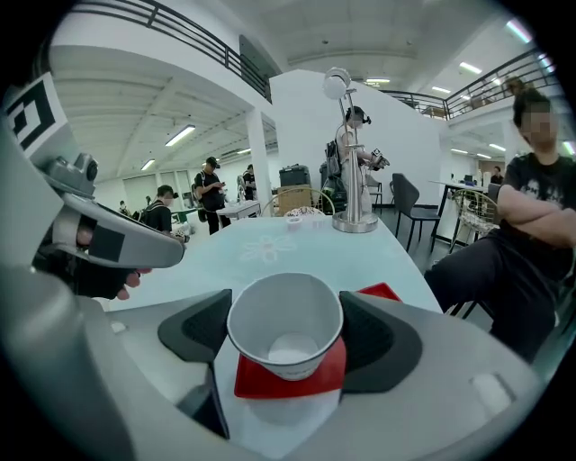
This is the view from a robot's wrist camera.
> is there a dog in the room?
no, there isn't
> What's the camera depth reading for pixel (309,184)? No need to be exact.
8 feet.
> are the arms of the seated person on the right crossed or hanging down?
their arms are crossed.
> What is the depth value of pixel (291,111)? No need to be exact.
8 feet.
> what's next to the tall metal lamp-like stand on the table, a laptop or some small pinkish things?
some small pinkish things
